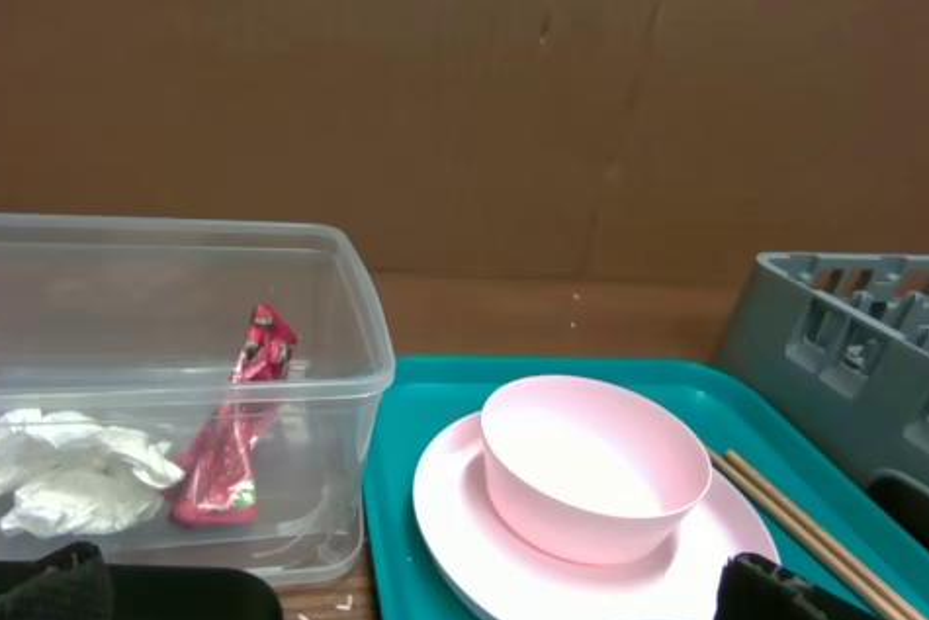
Tell me the sideways offset of the black tray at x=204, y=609 relative to the end effector. [cm] Answer: Left 8.2 centimeters
side-to-side offset of the plate at x=546, y=599 from fingertips
[cm] Answer: Right 6.1 centimeters
Tell me the along-axis distance from the gripper's tips to the plate at x=546, y=599. [cm] Answer: Around 14.3 centimeters
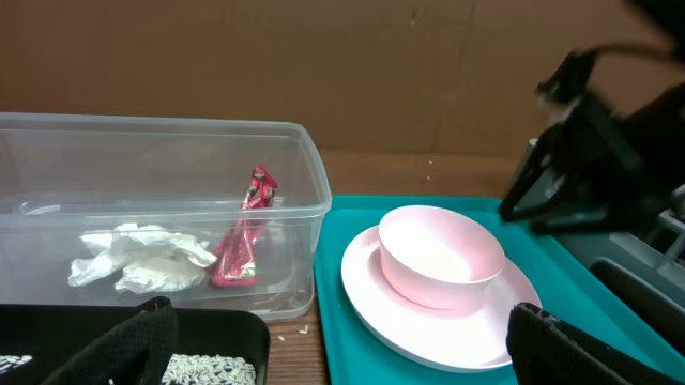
Tell me the sideways offset of the teal tray at x=574, y=294 relative to the end effector. [cm] Answer: Right 24.5 centimeters
side-to-side offset of the black tray at x=227, y=333 from fingertips
[cm] Answer: Left 8.2 centimeters
Tell me the along-axis distance from the gripper's tips to the black tray at x=227, y=333. [cm] Answer: Around 10.7 centimeters
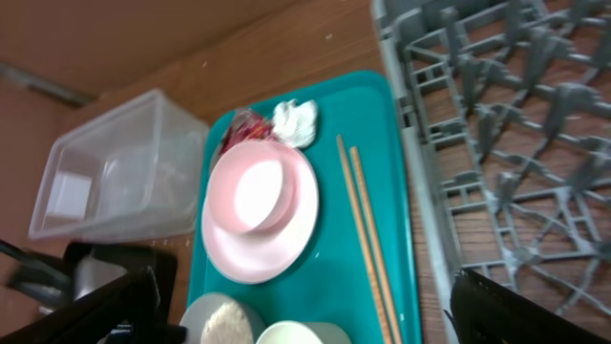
Tell me the sideways offset of the teal tray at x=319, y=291 relative to the end effector. [cm] Answer: Right 1.8 centimeters
Tell me the along-axis distance from the gripper's tips to the teal tray. [cm] Answer: Around 18.9 centimeters
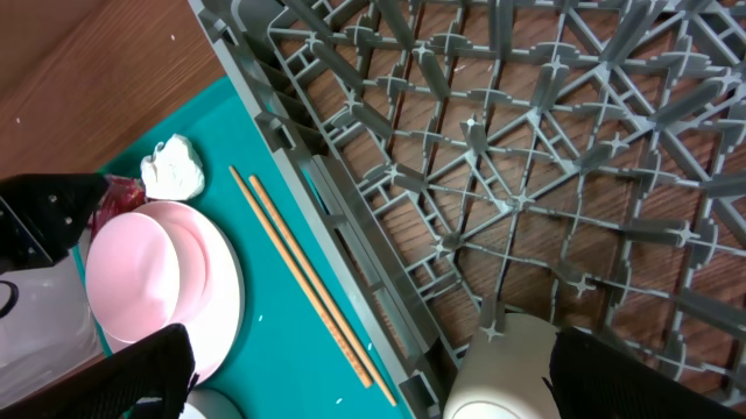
Tell me the sideways offset of the teal tray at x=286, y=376 relative to the end effector. [cm] Answer: Left 7.8 centimeters
Tell me the along-axis distance from the gripper's tips to the teal tray. [cm] Answer: Around 18.1 centimeters
